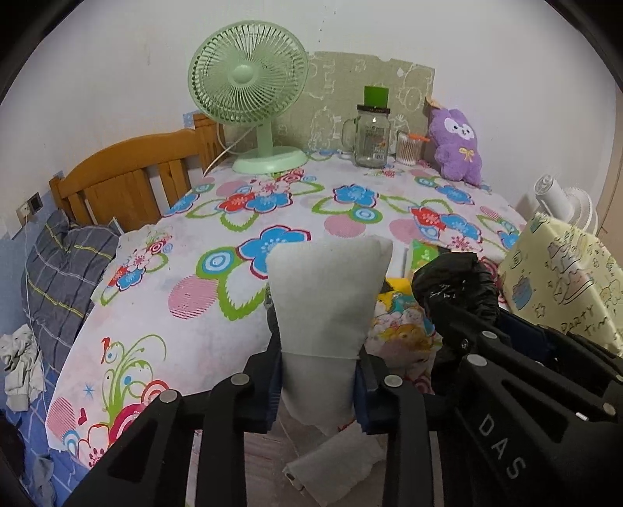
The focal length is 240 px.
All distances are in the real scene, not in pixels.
How far is the spot at pixel (299, 70) away from the spot at pixel (186, 90)? 39.2 centimeters.
how far away is the spot at pixel (377, 146) from the camera in this shot 45.0 centimeters.
Give me the depth of the spot at pixel (186, 90). 45.0 centimeters.
How far away does the spot at pixel (342, 362) sit from the point where this was shot? 9.2 centimeters.
Give me the range from the camera to the spot at pixel (253, 243). 28.0 centimeters.
Find the depth of the spot at pixel (192, 426). 6.3 centimeters.
checking depth order, the spot at pixel (299, 70) or the spot at pixel (321, 260) nearer the camera? The spot at pixel (321, 260).
What's the spatial distance between the spot at pixel (342, 362) and the spot at pixel (377, 146)? 48.8 centimeters.
